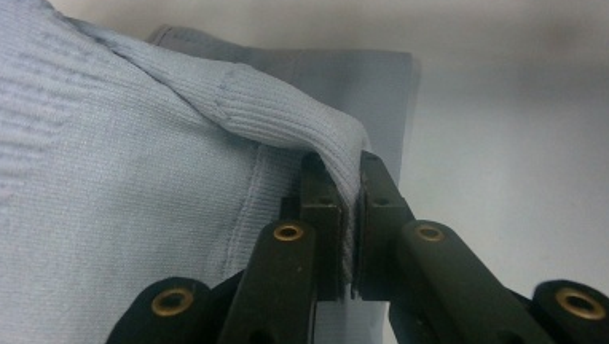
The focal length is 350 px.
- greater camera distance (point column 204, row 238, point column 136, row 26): point column 136, row 26
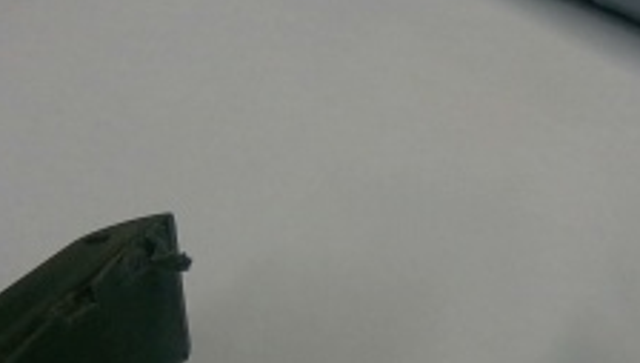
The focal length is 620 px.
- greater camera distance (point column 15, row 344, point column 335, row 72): point column 335, row 72
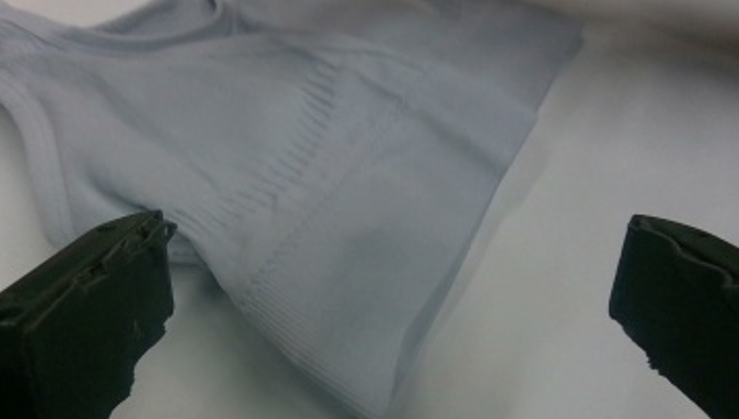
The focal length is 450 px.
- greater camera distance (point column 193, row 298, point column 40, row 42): point column 40, row 42
